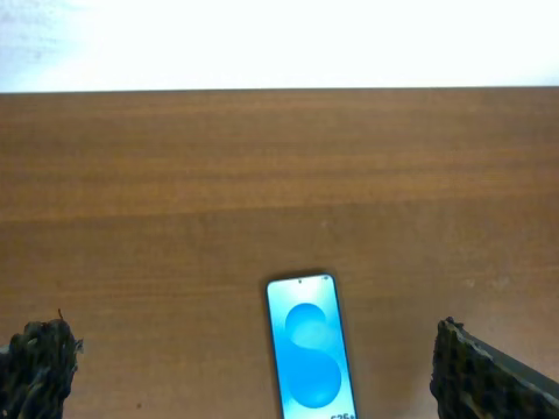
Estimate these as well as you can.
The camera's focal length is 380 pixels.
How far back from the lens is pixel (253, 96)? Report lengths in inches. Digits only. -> 18.1
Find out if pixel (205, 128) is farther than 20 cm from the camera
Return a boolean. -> True
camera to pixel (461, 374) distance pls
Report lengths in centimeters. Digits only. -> 8.7
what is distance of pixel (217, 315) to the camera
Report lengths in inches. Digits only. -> 15.5
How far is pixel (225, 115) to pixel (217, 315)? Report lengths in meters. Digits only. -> 0.230
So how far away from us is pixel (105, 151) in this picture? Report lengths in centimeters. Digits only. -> 41.5
